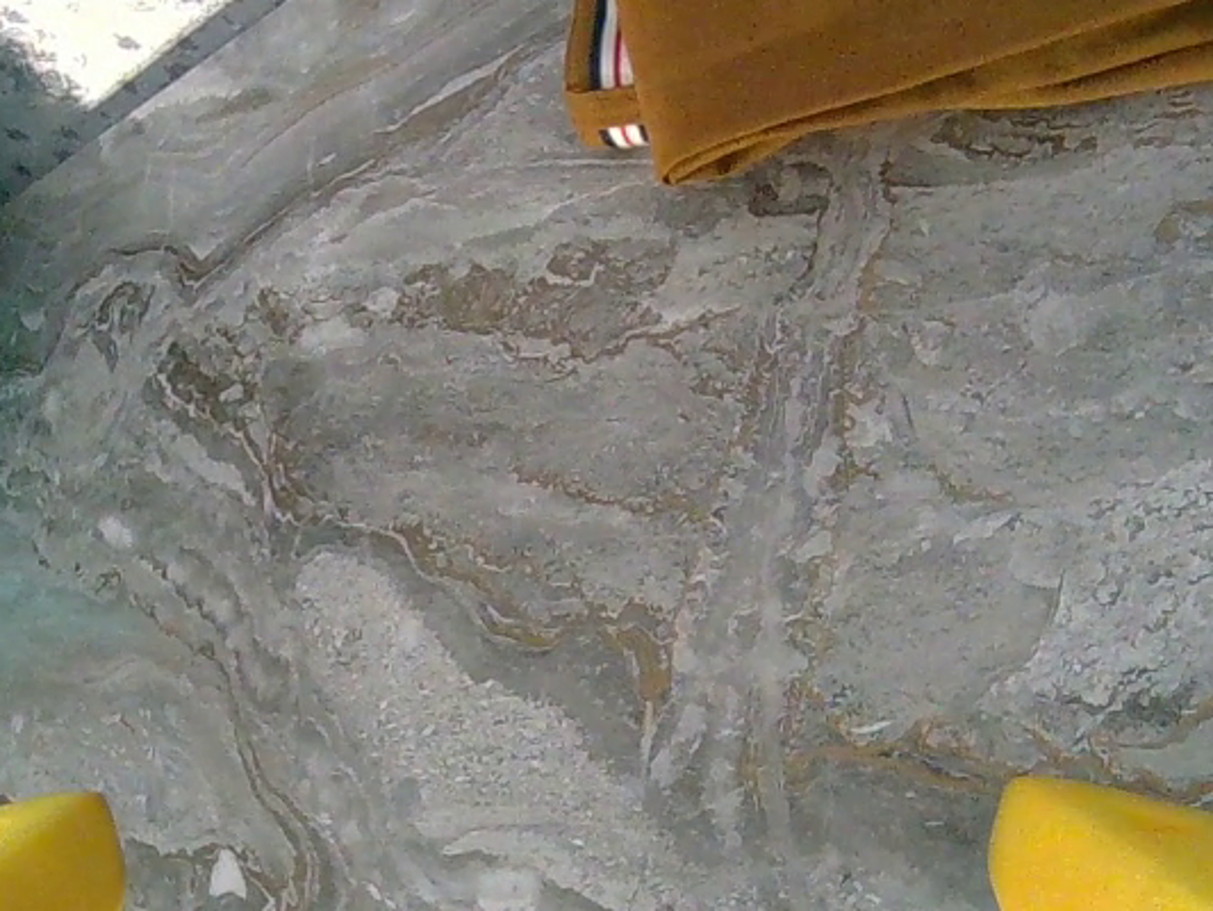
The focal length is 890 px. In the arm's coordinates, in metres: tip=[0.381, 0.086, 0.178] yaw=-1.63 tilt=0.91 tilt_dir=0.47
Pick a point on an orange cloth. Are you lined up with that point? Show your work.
Orange cloth: at (754, 48)
Where the gripper would land if it went straight down: (905, 789)
Gap right in the image ≈ -0.002 m
Gap up in the image ≈ 0.190 m
Image right, in the arm's axes = (cos(yaw), sin(yaw)) = (cos(-1.63), sin(-1.63)) = (-0.059, -0.998)
Image up, in the arm's axes = (-sin(yaw), cos(yaw)) = (0.998, -0.059)
Move = gap right × image right + gap up × image up = -0.002 × (-0.059, -0.998) + 0.190 × (0.998, -0.059) = (0.190, -0.009) m
New position = tip + move = (0.381, 0.086) + (0.190, -0.009) = (0.571, 0.077) m
Distance to move = √(0.190² + (-0.009)²) = 0.190 m
Lined up (within 0.02 m)? 0.190 ≥ 0.02, so no
